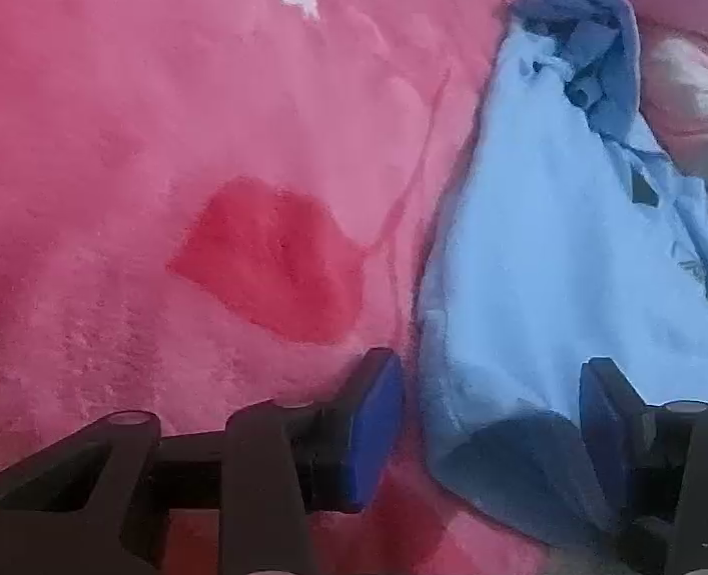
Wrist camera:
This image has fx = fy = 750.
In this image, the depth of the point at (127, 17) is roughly 6.2 in.
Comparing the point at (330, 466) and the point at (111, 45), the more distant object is the point at (111, 45).
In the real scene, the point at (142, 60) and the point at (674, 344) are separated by 11.0 in, point to point.
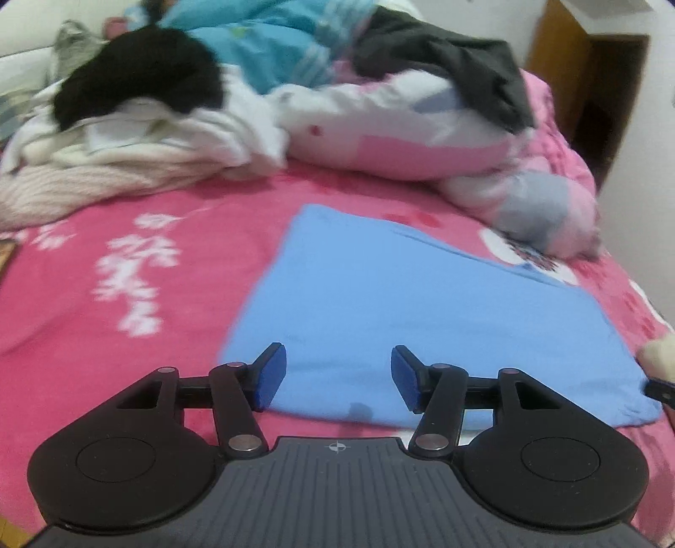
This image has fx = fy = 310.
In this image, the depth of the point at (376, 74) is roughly 17.4 in.
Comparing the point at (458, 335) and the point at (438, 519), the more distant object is the point at (458, 335).
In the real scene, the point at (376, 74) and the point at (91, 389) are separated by 21.4 in, point to point.
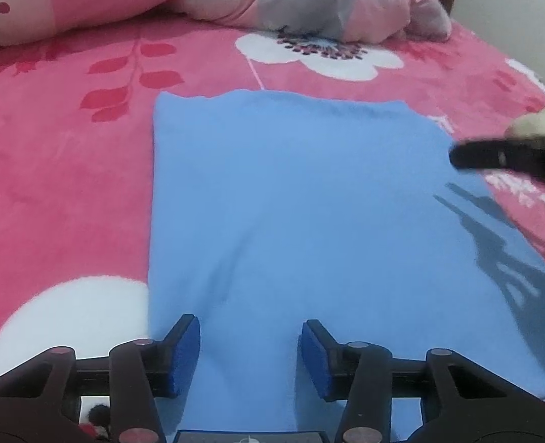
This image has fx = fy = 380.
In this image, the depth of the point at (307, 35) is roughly 20.0 in.
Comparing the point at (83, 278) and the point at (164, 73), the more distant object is the point at (164, 73).
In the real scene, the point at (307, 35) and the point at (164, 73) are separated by 9.2 in, point to point.
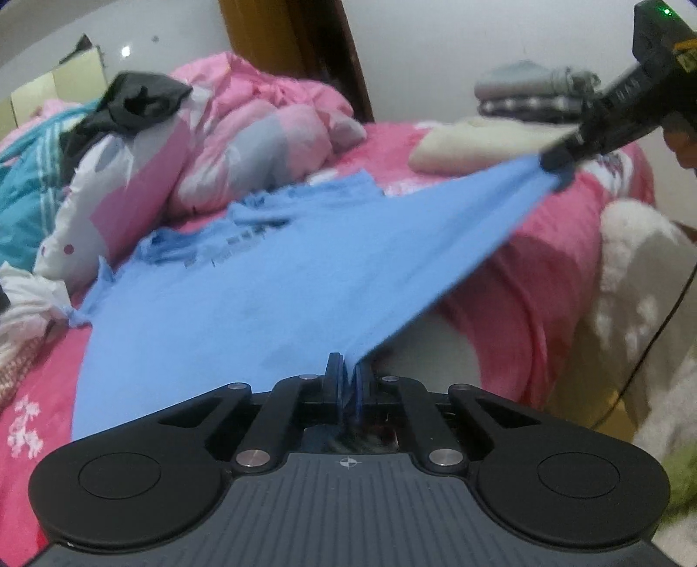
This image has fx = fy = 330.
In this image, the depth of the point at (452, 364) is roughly 6.6 in.
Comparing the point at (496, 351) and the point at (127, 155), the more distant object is the point at (127, 155).
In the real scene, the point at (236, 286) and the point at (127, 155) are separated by 16.7 in, point to point.
